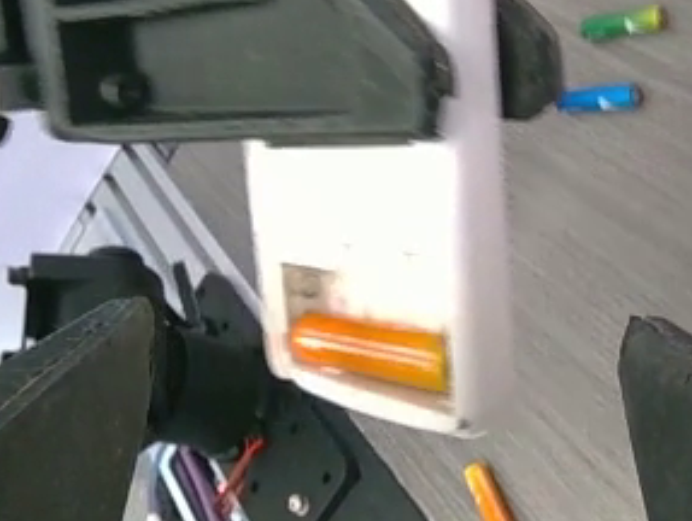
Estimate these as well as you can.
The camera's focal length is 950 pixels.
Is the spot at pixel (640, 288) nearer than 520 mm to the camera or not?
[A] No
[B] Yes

[B] Yes

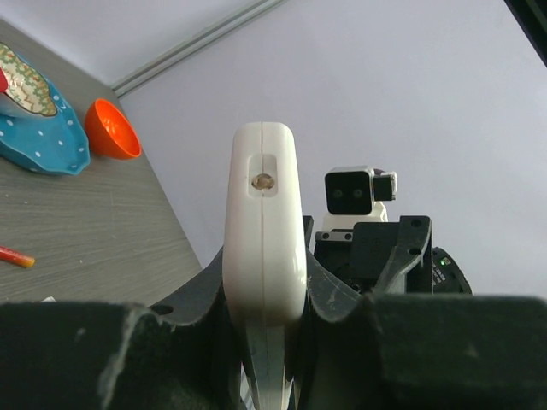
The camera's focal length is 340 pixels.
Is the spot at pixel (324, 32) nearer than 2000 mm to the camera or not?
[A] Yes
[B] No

[A] Yes

